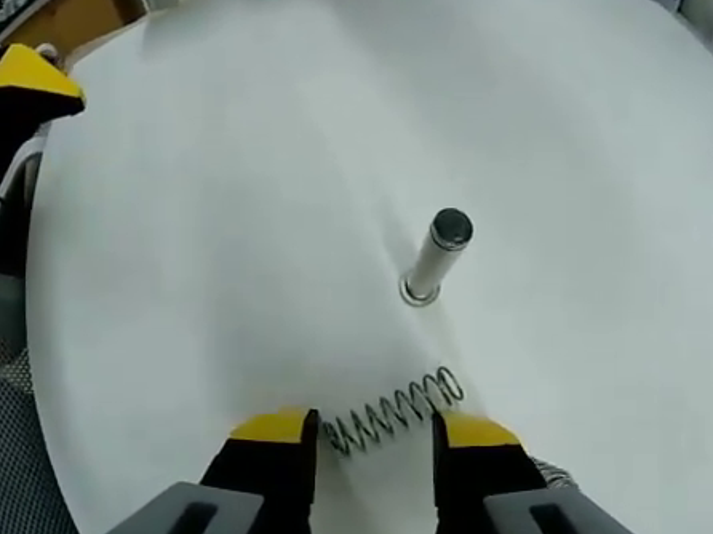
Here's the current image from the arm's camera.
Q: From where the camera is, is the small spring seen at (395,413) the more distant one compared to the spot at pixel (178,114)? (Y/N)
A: N
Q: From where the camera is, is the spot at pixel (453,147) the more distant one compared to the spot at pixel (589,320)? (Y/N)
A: Y
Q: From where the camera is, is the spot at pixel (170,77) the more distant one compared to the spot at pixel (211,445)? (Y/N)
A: Y
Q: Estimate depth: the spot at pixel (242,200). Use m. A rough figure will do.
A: approx. 0.16 meters
